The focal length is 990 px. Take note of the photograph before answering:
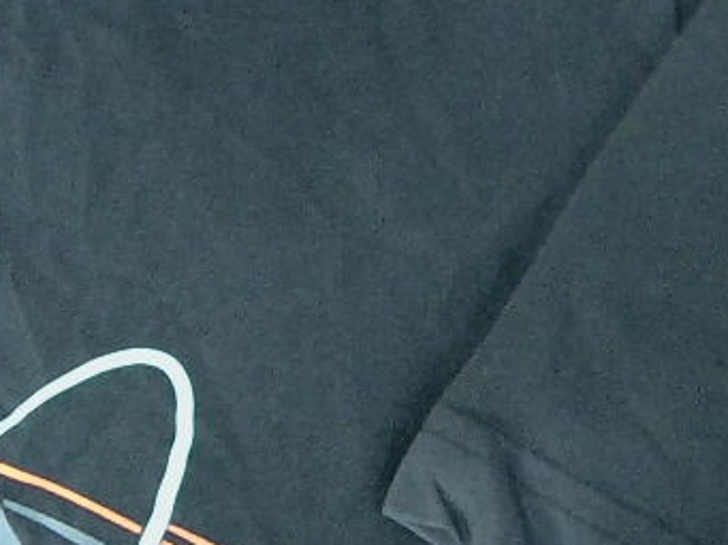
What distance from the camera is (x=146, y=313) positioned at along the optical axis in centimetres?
22.1

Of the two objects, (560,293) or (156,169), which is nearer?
(560,293)

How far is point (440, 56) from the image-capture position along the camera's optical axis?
0.23 m

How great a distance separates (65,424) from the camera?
8.55 inches

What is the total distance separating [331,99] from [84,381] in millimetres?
86

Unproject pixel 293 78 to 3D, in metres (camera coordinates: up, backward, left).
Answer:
(0.045, -0.230, 0.016)

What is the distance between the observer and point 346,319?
0.706ft

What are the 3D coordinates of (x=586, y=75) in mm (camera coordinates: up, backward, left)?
(42, -221, -47)

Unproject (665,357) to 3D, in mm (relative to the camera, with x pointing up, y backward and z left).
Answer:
(-17, -200, -58)

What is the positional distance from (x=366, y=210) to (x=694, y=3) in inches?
3.21

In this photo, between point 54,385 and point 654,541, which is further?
point 54,385

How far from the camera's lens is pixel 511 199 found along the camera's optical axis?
0.22m

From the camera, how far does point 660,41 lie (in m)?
0.22

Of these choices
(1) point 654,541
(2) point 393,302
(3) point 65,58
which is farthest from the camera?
(3) point 65,58

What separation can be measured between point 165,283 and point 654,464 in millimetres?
110

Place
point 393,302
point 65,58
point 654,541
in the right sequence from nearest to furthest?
point 654,541, point 393,302, point 65,58

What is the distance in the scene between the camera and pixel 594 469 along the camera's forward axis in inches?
7.71

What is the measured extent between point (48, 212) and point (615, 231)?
128 mm

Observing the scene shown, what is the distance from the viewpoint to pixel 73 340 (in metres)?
0.22

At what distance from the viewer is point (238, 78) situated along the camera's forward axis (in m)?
0.23

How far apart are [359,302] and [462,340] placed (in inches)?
0.92

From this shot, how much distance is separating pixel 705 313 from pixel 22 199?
0.502 ft

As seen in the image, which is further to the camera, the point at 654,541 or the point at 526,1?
the point at 526,1
